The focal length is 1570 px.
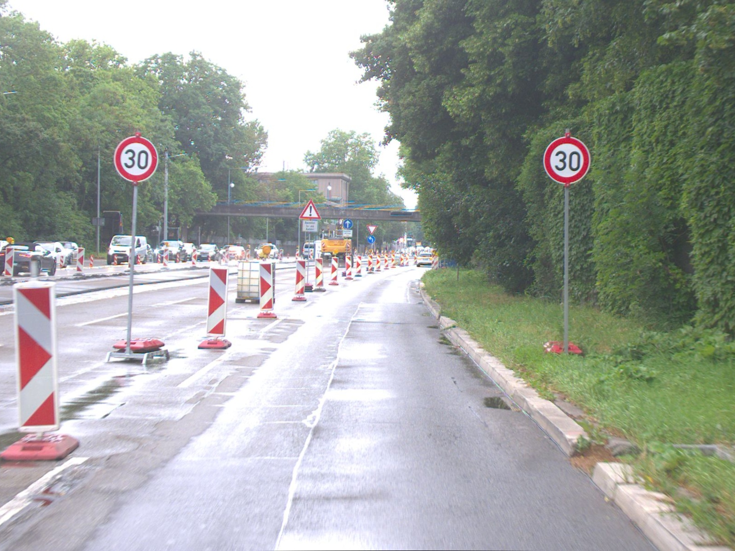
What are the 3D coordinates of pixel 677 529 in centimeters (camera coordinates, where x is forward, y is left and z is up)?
(817, -161, -131)

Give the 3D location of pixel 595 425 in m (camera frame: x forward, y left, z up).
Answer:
(12.31, -1.78, -1.17)

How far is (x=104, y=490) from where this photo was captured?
32.1 feet

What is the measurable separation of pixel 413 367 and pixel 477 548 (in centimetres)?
1278

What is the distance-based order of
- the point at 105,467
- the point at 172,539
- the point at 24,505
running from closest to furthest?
1. the point at 172,539
2. the point at 24,505
3. the point at 105,467

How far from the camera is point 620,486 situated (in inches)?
384

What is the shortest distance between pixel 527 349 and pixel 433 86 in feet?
78.0

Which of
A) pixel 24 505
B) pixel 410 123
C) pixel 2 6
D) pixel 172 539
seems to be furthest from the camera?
pixel 2 6

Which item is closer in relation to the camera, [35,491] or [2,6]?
[35,491]

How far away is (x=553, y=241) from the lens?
3671cm

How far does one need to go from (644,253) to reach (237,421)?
37.7 ft

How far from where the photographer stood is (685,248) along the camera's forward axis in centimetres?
2499

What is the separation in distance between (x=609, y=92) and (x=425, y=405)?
18.1 m

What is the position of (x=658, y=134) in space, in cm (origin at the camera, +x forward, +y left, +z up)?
(2619, -486, 233)

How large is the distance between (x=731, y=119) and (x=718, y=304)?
8.26 feet

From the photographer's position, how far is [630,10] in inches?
1265

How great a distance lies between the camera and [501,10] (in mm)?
39087

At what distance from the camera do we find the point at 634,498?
9.30 metres

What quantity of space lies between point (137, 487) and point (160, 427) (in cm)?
352

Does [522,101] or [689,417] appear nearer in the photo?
[689,417]

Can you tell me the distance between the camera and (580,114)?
3664 centimetres

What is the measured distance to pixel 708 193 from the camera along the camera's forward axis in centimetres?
2140

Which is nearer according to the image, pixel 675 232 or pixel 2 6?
pixel 675 232
